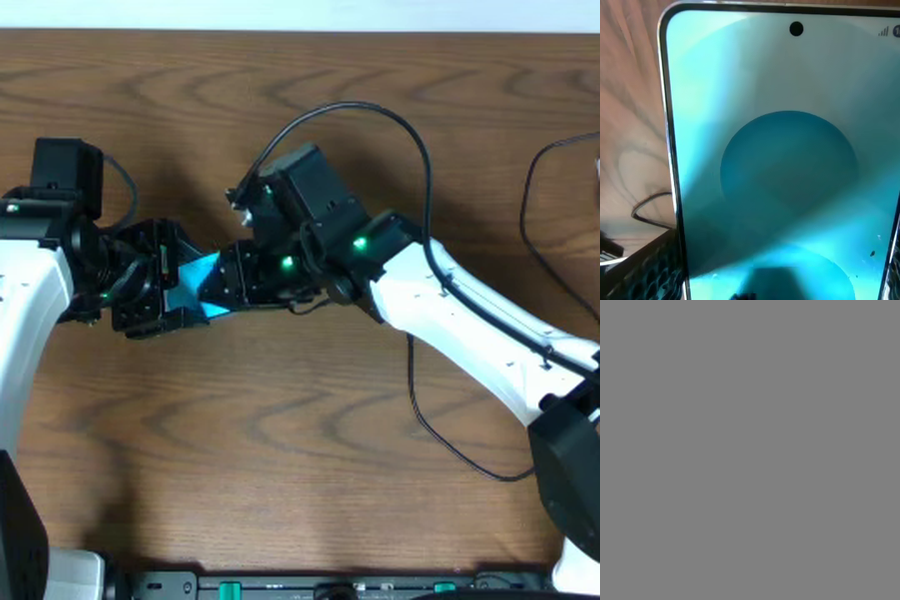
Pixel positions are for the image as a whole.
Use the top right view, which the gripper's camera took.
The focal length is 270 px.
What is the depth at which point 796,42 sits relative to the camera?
6.8cm

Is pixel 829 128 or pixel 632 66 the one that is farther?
pixel 632 66

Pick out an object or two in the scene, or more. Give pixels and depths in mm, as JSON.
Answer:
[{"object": "phone", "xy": [797, 150], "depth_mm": 77}]

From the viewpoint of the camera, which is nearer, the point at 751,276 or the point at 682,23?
the point at 682,23

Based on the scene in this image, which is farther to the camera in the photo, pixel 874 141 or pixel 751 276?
pixel 751 276

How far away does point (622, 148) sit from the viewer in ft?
0.921

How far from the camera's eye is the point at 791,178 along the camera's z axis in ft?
0.263

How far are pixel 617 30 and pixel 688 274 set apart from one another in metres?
0.144

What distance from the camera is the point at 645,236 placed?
0.570 m

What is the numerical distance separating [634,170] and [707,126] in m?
0.269

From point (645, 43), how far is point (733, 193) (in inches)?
5.23

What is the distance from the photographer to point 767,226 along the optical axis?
8.6 cm

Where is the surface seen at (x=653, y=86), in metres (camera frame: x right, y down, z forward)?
(-0.069, -0.046, 0.206)

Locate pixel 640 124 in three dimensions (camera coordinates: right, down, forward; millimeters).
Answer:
(-93, -22, 246)

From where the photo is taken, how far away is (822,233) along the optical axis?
8.4 cm

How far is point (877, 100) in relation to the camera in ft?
0.224

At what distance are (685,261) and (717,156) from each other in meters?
0.036

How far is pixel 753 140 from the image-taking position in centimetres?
7.8
